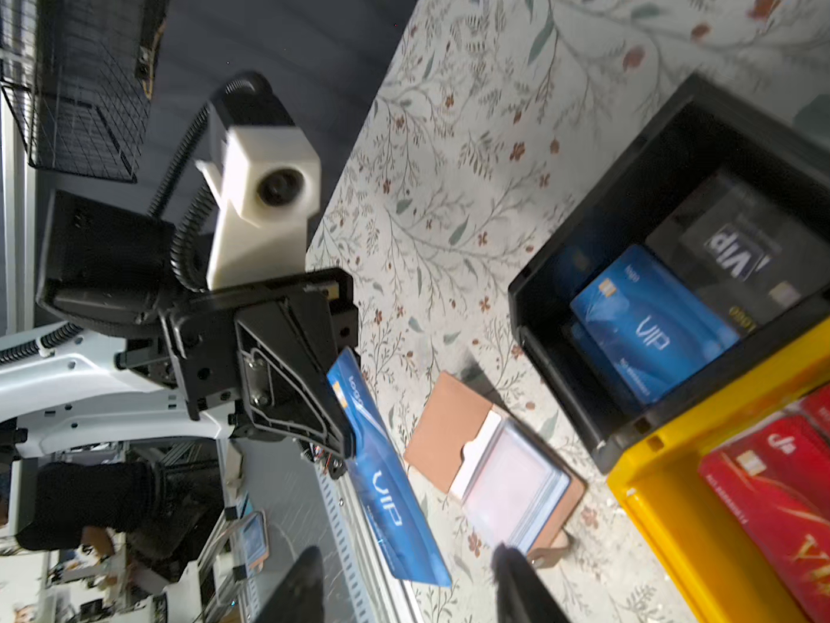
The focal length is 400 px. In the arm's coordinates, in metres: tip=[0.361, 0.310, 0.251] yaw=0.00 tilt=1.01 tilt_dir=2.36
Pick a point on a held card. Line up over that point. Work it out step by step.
Held card: at (387, 484)
Going straight down, the gripper lands at: (683, 478)
Gap right in the image ≈ -0.049 m
Gap up in the image ≈ 0.010 m
Image right, in the arm's axes = (cos(yaw), sin(yaw)) = (cos(0.00), sin(0.00)) = (1.000, 0.000)
Image up, in the arm's axes = (-sin(yaw), cos(yaw)) = (0.000, 1.000)
Move = gap right * image right + gap up * image up = -0.049 * (1.000, 0.000) + 0.010 * (0.000, 1.000) = (-0.049, 0.010) m
New position = tip + move = (0.361, 0.310) + (-0.049, 0.010) = (0.312, 0.320) m
Distance to move = sqrt((-0.049)^2 + 0.010^2) = 0.050 m
Lined up to begin with (within 0.02 m)? 0.050 >= 0.02, so no
